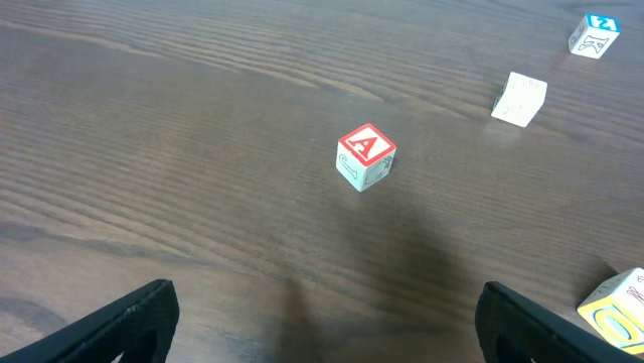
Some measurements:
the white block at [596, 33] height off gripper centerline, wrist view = Up by 0.063 m.
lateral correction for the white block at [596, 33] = Right by 0.275 m.
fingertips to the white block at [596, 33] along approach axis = 0.290 m.
